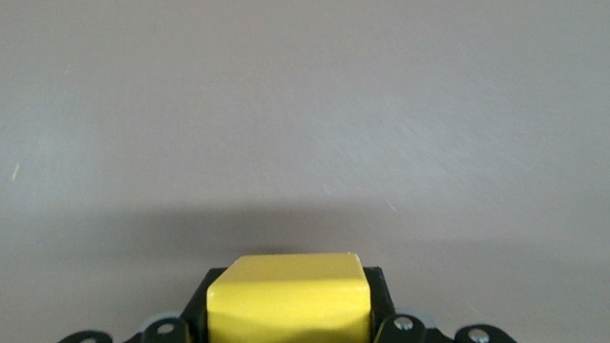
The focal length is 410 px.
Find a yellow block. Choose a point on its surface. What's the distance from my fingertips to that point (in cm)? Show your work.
Where the fingertips would meet: at (295, 288), depth ≈ 16.4 cm
Yellow block: at (288, 315), depth ≈ 12.1 cm
Ahead = object depth − fingertip depth = 12.1 − 16.4 = -4.3 cm
Right of the fingertips ≈ 0.1 cm
Down from the fingertips ≈ -0.8 cm
Straight-line distance = √(ahead² + right² + down²) = √((-4.3)² + 0.1² + (-0.8)²) = 4.4 cm
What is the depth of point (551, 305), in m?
0.250
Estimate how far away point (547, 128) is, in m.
0.260
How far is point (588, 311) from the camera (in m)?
0.248
